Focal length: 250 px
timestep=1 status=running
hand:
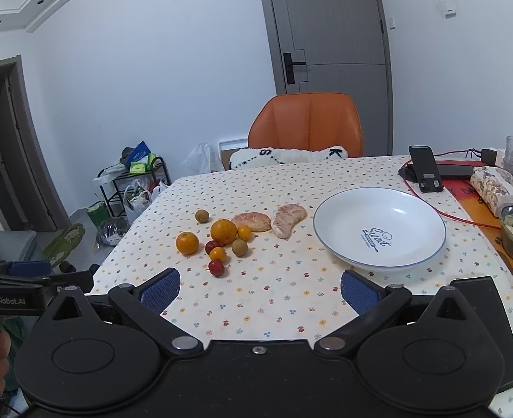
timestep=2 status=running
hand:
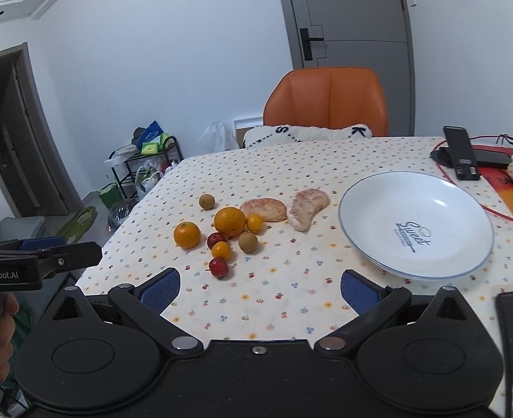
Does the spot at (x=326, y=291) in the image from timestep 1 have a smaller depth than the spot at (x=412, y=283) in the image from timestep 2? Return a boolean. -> False
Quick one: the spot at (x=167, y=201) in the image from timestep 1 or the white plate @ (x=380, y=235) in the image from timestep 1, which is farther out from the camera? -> The spot at (x=167, y=201) in the image from timestep 1.
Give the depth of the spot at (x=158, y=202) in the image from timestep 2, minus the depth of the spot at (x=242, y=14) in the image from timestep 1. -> -91.4 cm.
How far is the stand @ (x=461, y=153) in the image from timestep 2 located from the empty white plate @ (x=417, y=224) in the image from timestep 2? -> 23.1 cm.
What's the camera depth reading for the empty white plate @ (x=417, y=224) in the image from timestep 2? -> 28.6 cm.
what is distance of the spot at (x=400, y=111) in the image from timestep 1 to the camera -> 150.6 cm.
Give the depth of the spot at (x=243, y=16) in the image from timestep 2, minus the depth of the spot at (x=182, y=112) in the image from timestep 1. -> -46.8 cm.
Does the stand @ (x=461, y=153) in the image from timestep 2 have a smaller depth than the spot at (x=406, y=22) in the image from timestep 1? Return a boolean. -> True
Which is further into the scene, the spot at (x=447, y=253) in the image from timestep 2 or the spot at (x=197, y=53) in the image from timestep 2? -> The spot at (x=197, y=53) in the image from timestep 2.
